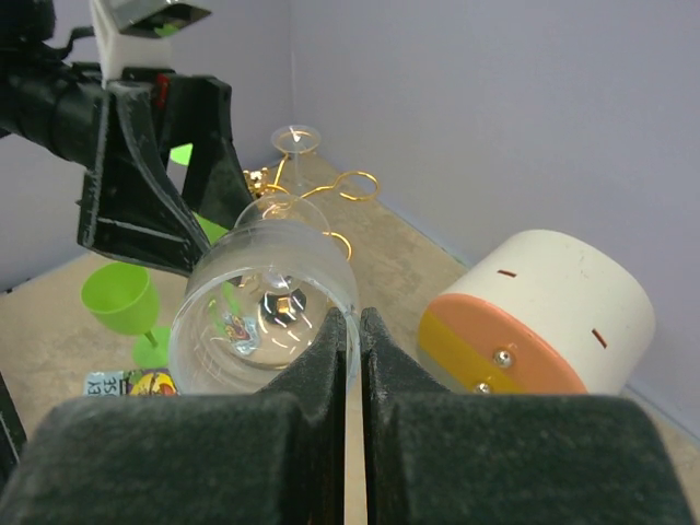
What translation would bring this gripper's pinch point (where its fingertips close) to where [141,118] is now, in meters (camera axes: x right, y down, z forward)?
(-0.112, -0.095, 0.074)

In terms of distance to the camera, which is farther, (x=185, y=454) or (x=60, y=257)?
(x=60, y=257)

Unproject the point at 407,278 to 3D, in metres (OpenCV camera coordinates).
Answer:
(0.091, 0.018, 0.786)

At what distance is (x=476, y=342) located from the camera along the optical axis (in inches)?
19.16

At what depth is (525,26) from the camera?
53.1cm

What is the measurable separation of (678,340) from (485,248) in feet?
1.031

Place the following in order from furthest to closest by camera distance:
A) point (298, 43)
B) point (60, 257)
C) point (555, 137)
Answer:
1. point (298, 43)
2. point (60, 257)
3. point (555, 137)

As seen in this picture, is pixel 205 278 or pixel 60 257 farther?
pixel 60 257

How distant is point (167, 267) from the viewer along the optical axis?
0.863 feet

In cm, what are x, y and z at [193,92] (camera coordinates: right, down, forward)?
(-11.2, -11.9, 28.9)

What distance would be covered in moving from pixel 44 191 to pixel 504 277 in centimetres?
74.4

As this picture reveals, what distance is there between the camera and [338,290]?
15.7cm

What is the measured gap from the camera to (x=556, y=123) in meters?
0.562

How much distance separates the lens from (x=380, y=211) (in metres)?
0.895

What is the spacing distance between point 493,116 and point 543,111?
0.076m

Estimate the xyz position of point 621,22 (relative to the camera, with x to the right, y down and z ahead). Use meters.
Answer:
(0.285, -0.265, 0.456)

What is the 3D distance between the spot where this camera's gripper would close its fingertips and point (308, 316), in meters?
0.039

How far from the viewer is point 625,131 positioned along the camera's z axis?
50.7 centimetres

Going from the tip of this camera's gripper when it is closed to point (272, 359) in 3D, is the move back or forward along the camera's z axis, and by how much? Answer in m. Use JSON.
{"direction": "forward", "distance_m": 0.030}

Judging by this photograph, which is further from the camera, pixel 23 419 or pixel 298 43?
pixel 298 43

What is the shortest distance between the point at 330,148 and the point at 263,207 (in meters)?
0.703

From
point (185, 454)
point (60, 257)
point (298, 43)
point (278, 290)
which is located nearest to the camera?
point (185, 454)

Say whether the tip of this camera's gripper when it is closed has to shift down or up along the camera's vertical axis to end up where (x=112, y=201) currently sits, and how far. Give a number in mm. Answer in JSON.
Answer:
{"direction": "up", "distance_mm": 54}

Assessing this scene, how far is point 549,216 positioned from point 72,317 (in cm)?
78.0

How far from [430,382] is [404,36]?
2.317ft

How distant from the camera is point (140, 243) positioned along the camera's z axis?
0.847 feet

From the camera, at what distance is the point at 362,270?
79.3cm
